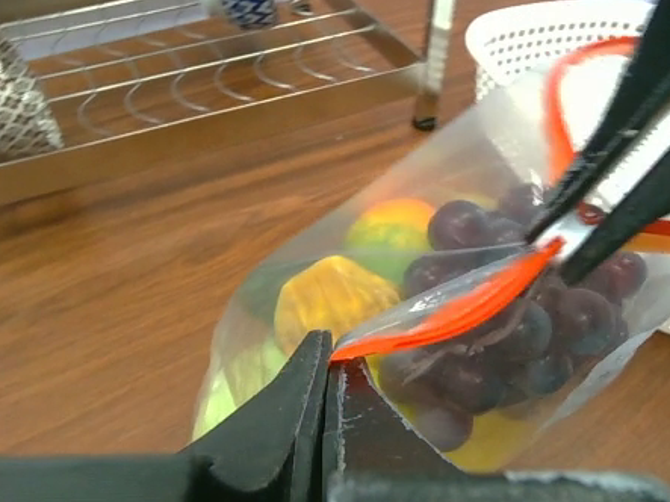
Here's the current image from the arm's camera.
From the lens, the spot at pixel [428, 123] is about 21.6 inches away.
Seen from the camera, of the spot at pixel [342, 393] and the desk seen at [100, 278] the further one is the desk seen at [100, 278].
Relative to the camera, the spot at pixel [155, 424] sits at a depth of 13.7 inches.
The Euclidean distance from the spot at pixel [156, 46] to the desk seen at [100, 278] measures 12.6 inches.
